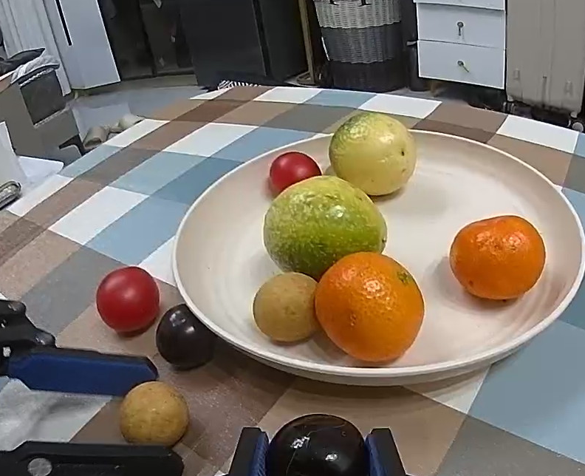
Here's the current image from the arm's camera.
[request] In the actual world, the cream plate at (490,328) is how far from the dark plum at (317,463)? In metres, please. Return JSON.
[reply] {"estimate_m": 0.105}
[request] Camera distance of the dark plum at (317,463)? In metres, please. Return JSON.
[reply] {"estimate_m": 0.100}
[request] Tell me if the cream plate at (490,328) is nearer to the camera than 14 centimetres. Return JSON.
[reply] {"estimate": false}
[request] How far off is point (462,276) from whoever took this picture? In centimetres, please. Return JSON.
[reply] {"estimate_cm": 17.6}
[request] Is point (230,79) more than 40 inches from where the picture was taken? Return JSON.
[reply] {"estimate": true}
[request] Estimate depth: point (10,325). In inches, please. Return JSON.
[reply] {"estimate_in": 6.4}
